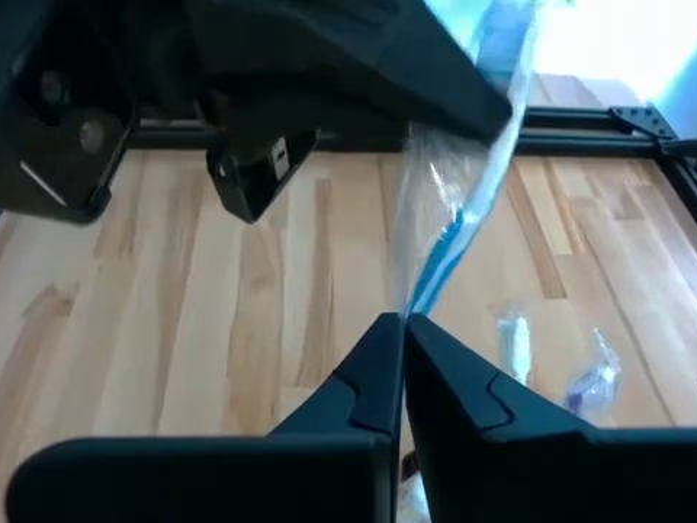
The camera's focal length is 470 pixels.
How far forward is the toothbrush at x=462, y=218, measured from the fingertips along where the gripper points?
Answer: 2.7 centimetres
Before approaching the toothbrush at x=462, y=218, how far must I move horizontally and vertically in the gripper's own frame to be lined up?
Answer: 1.5 centimetres right, then 2.1 centimetres up
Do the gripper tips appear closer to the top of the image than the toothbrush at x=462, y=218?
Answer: no
